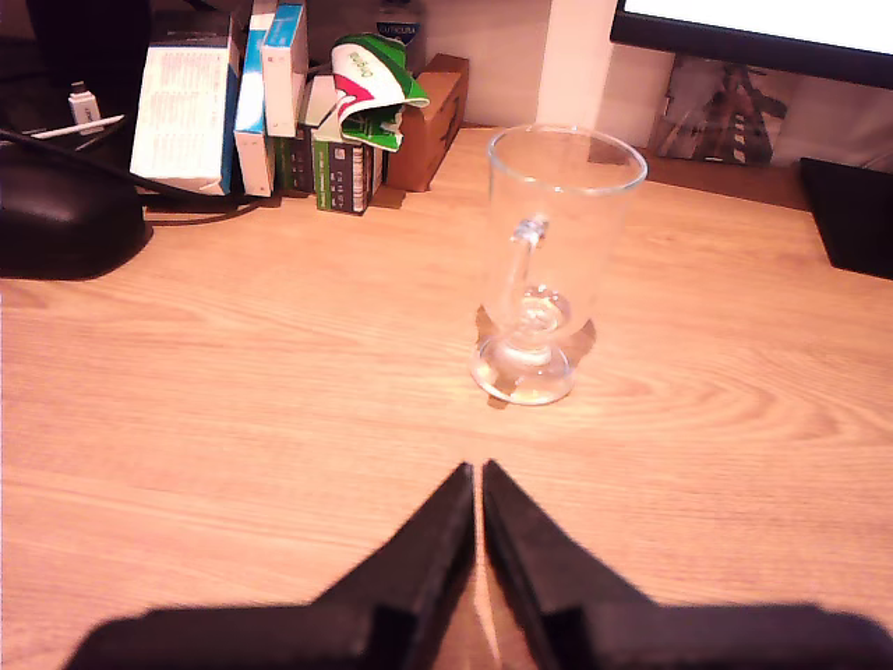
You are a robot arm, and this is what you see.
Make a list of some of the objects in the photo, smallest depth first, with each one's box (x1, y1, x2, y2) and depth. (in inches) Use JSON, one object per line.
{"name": "clear glass mug", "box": [470, 126, 647, 405], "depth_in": 8.7}
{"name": "black flat device", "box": [0, 147, 151, 279], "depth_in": 12.4}
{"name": "blue and white box", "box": [262, 3, 308, 137], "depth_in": 14.0}
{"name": "blue and white box", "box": [234, 0, 276, 197], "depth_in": 14.8}
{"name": "blue and white box", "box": [130, 11, 240, 195], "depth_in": 15.0}
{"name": "computer monitor", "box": [611, 0, 893, 279], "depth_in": 15.1}
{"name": "green and white wrapper", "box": [332, 34, 430, 152], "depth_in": 15.6}
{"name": "white USB adapter", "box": [68, 81, 102, 135], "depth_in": 16.3}
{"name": "green and black box", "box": [273, 75, 338, 193], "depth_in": 16.3}
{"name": "brown cardboard box", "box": [387, 54, 469, 191], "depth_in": 17.0}
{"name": "black flat device", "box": [800, 158, 893, 279], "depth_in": 19.5}

